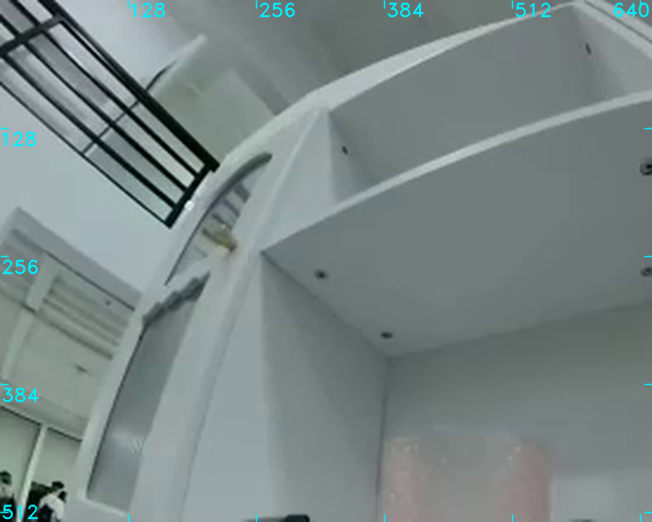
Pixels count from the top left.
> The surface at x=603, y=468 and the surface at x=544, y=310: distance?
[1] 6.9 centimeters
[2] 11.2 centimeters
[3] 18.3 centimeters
[3] 18.3 centimeters
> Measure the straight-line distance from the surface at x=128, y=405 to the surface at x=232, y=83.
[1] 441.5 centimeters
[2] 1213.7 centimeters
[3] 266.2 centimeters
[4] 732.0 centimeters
[1] 441.5 centimeters
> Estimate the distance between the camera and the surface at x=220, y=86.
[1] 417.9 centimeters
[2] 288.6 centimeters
[1] 417.9 centimeters
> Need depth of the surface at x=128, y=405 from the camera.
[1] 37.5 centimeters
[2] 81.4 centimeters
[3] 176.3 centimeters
[1] 37.5 centimeters
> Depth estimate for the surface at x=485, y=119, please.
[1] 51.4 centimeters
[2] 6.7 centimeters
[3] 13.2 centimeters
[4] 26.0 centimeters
[1] 51.4 centimeters
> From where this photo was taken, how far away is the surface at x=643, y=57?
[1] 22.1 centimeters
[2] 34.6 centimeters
[1] 22.1 centimeters
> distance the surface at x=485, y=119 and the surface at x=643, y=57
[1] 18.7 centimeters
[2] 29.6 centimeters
[2] 29.6 centimeters
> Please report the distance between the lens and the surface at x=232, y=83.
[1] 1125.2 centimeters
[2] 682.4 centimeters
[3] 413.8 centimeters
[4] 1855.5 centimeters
[3] 413.8 centimeters
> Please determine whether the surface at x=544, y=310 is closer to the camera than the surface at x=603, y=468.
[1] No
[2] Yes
[1] No
